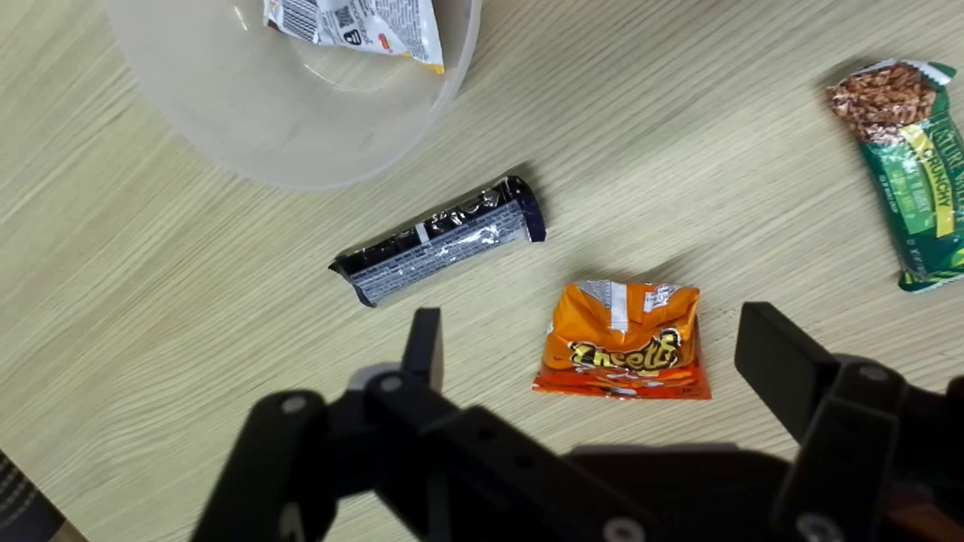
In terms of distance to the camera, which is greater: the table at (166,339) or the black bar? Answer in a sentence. Of the table and the black bar, the one farther from the camera is the table.
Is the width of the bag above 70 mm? yes
